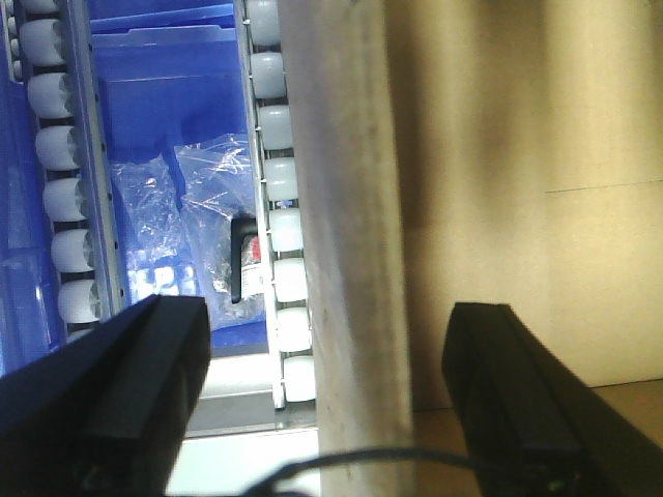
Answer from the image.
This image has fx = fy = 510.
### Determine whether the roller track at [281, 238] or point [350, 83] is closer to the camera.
point [350, 83]

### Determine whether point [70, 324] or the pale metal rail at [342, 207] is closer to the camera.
pale metal rail at [342, 207]

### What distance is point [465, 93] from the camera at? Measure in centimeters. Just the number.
30.1

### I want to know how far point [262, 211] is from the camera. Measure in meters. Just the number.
0.334

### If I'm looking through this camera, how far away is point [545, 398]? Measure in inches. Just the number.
3.4

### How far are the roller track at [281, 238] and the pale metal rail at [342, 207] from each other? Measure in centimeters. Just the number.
26.1

